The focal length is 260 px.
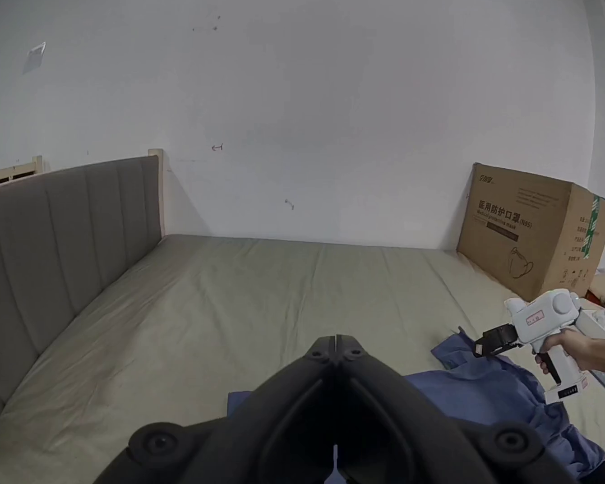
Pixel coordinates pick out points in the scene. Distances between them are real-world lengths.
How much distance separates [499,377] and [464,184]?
104.5 centimetres

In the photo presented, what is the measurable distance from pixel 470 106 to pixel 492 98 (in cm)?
17.9

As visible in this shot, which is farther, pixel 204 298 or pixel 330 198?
pixel 330 198

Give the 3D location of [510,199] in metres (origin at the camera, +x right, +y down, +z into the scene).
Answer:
(0.899, -0.180, 0.856)

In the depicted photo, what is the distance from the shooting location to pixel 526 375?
0.353 meters

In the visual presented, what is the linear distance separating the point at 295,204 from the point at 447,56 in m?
1.049

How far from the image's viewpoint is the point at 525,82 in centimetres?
90.4

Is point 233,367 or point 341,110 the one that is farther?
point 341,110

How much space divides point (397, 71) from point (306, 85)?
418 mm

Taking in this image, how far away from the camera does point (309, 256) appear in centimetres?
100.8

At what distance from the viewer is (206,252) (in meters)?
0.956

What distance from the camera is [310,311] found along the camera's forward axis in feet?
2.139

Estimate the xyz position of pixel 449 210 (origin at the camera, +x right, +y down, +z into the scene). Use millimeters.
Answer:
(753, -161, 1173)

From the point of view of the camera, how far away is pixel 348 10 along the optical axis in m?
0.808

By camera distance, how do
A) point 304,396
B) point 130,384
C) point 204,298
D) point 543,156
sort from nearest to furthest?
point 304,396 < point 130,384 < point 204,298 < point 543,156

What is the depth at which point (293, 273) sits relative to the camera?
85.2 cm

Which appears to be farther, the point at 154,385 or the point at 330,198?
the point at 330,198

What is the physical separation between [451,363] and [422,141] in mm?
969

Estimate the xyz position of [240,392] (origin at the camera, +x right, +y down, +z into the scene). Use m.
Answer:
(-0.115, 0.264, 0.399)

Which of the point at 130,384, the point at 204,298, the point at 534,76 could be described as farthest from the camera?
the point at 534,76

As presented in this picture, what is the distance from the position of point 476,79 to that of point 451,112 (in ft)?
0.876

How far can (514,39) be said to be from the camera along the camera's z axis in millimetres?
806

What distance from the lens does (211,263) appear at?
0.869 meters
